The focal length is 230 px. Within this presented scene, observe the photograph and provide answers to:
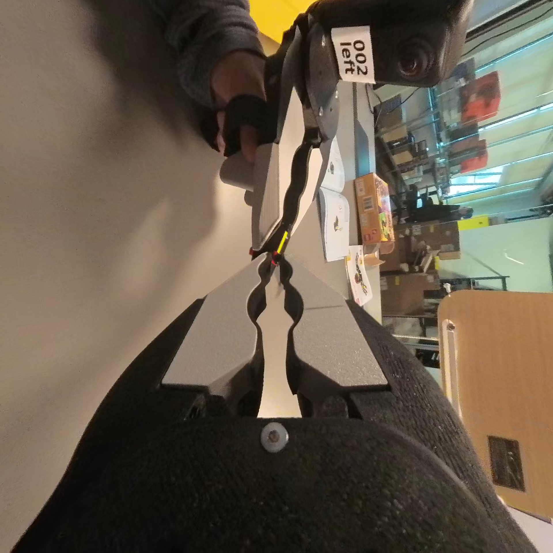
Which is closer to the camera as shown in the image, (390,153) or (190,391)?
(190,391)

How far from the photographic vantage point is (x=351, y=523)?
0.039m

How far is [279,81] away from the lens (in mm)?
133

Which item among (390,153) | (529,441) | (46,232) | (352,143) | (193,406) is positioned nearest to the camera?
(193,406)

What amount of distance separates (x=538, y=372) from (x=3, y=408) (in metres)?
0.643

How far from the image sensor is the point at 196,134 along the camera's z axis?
0.713ft

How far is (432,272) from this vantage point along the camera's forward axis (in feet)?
11.817

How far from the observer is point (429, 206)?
361.0 centimetres

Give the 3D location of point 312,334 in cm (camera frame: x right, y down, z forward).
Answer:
(1.2, 2.0, 8.0)

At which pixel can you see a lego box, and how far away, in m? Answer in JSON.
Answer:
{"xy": [374, 206], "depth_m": 0.531}

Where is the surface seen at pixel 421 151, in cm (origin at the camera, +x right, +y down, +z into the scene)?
(245.4, -210.4, 391.8)

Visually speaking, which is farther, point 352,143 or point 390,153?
point 390,153

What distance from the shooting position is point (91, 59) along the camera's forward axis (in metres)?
0.156

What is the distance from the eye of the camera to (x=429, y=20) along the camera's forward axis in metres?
0.126

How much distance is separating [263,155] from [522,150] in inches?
279.32

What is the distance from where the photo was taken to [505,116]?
154.42 inches

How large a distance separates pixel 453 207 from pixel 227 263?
4328 millimetres

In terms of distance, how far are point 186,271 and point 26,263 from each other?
3.71 inches
